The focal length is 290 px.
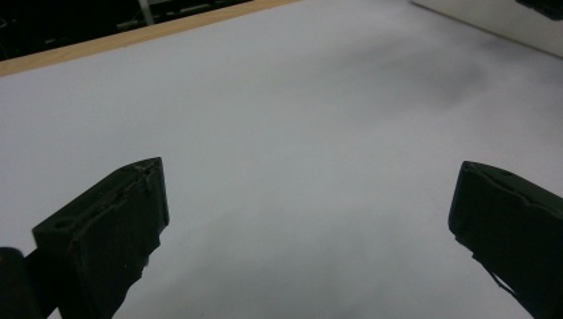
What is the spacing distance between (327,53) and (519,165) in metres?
0.21

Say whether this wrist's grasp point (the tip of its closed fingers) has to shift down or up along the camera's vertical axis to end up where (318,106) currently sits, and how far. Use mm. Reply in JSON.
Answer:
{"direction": "up", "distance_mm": 54}

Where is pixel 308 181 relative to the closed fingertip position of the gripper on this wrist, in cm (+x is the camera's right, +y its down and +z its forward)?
(0.9, 0.7, 8.5)

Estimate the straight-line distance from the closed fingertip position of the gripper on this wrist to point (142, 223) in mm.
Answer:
60

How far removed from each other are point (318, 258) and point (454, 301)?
71 mm

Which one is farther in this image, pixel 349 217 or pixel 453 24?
pixel 453 24

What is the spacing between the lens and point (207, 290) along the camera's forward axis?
151 millimetres

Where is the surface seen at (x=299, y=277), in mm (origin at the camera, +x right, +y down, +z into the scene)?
(10, 63, 155)

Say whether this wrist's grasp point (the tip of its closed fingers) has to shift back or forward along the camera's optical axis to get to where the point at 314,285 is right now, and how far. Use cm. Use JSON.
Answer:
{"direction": "forward", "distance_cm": 3.9}

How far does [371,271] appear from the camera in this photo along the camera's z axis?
0.16m

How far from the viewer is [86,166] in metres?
0.21

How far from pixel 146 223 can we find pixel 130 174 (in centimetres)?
1.4

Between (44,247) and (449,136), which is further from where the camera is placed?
(449,136)

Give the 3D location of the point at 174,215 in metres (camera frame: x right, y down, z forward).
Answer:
(-0.068, 0.036, 0.183)

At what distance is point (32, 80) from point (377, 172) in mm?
353

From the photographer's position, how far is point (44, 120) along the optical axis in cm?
25.3

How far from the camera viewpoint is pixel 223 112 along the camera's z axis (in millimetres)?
254

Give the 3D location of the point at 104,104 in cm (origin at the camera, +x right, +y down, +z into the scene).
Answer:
(-16.5, -5.2, 26.7)

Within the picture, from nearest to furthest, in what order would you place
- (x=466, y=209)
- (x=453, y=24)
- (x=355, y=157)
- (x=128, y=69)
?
(x=466, y=209) < (x=355, y=157) < (x=128, y=69) < (x=453, y=24)

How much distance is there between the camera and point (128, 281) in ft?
0.23

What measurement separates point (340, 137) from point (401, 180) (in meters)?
0.06

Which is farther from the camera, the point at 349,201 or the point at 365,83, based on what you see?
the point at 365,83

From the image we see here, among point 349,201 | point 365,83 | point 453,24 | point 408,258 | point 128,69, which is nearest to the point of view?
point 408,258

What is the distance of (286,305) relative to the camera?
0.15 meters

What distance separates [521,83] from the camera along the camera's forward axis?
10.73 inches

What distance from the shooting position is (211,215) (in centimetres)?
18.2

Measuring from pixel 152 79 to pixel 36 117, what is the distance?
10.5 cm
